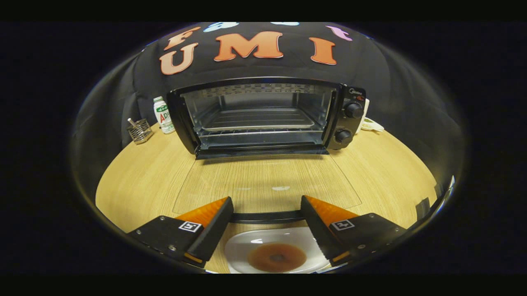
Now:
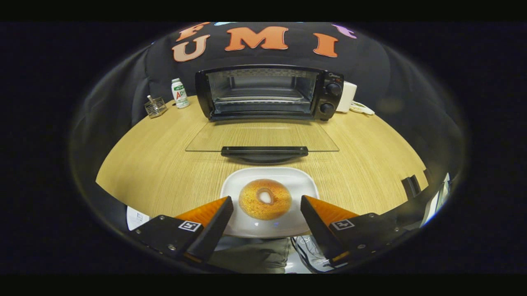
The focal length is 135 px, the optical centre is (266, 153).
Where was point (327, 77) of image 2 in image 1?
[348, 94]
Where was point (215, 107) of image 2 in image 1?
[201, 140]
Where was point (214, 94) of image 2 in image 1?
[196, 123]
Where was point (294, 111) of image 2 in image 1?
[302, 142]
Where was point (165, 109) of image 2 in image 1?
[150, 134]
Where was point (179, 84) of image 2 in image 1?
[162, 104]
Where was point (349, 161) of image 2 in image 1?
[369, 203]
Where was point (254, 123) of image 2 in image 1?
[252, 158]
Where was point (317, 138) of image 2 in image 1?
[331, 175]
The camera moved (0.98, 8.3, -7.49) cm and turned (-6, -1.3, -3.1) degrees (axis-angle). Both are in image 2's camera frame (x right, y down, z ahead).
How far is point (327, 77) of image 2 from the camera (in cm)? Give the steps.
In image 1: (348, 94)
Lens distortion: too large to triangulate
Estimated depth: about 25.2 cm
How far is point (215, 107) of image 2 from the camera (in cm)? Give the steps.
In image 1: (201, 140)
Lens distortion: too large to triangulate
Estimated depth: about 35.6 cm
